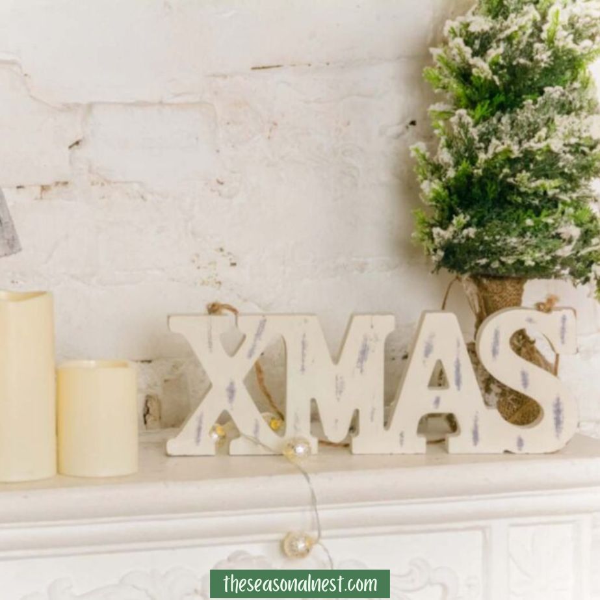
Question: what is distance of the cream pillar candle at (x=97, y=418) to the camera
(Unit: feet) A rough figure will do. Return JSON.
Answer: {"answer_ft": 5}

Question: the cream pillar candle at (x=97, y=418) broader than 0.14 ft
Return JSON.
Answer: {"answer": true}

Question: So which is larger, the cream pillar candle at (x=97, y=418) or else the burlap wrapped tree base at (x=521, y=344)? Return JSON.
Answer: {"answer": "burlap wrapped tree base"}

